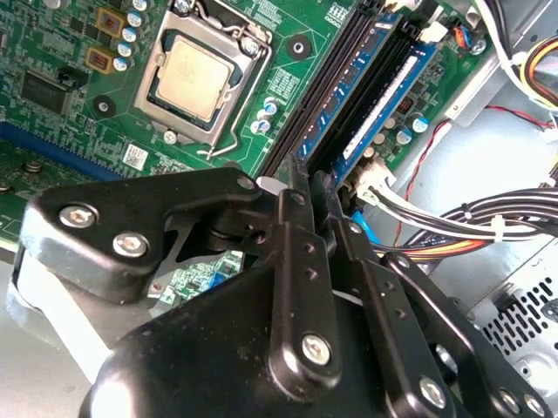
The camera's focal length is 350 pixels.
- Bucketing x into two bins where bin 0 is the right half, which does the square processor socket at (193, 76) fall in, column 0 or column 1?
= column 1
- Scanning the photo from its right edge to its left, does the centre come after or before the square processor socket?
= before
